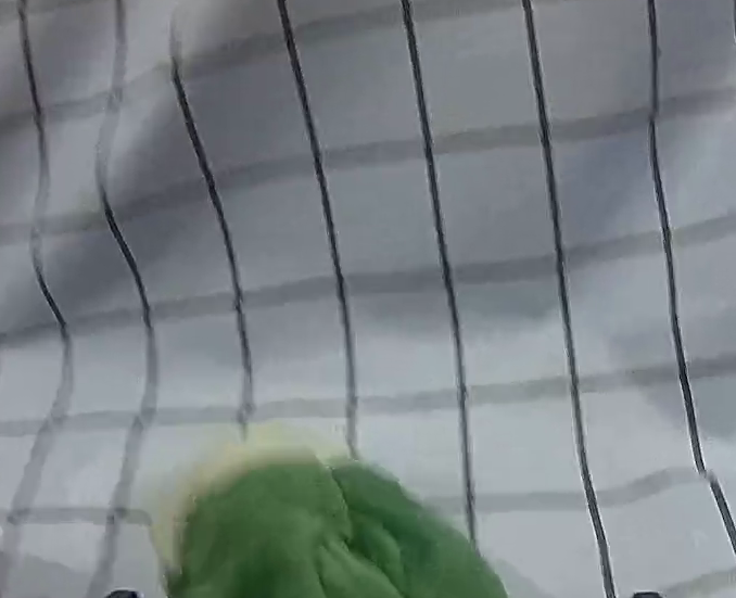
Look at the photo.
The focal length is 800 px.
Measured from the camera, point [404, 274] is 247 mm away.
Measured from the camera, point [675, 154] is 220 mm away.
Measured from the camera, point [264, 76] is 231 mm away.
